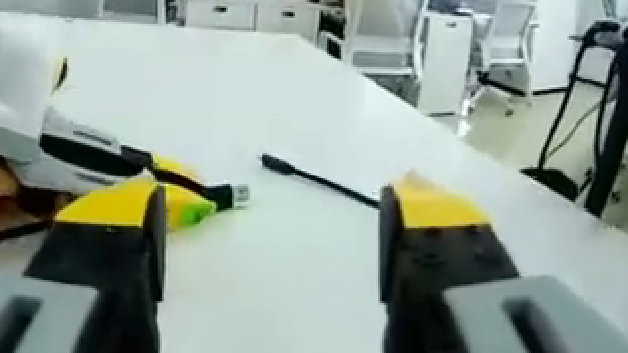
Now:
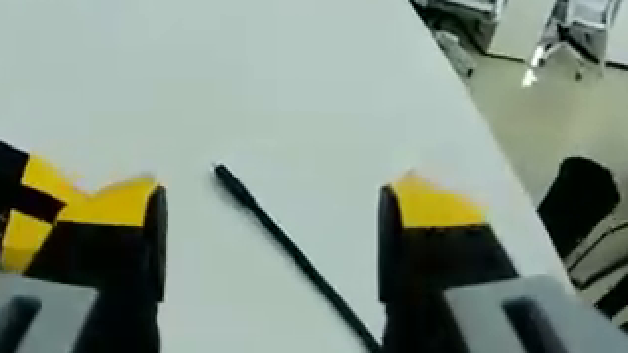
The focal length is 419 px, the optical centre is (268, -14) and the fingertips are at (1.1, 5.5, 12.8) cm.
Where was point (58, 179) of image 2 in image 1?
[176, 167]
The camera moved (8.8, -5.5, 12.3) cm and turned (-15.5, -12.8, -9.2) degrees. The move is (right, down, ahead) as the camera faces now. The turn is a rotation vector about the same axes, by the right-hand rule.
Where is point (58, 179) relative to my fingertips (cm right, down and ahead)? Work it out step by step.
Same point in image 1: (176, 167)
Lens distortion: too large to triangulate
Depth ~ 16.9 cm
Right of the camera ~ -10.2 cm
Down from the camera ~ 9.3 cm
From the fingertips = (right, down, depth) - fingertips = (-10.2, 9.3, 16.9) - (1.1, 5.5, 12.8) = (-11.3, 3.8, 4.1) cm
If I closed now, would that point be between the fingertips? no
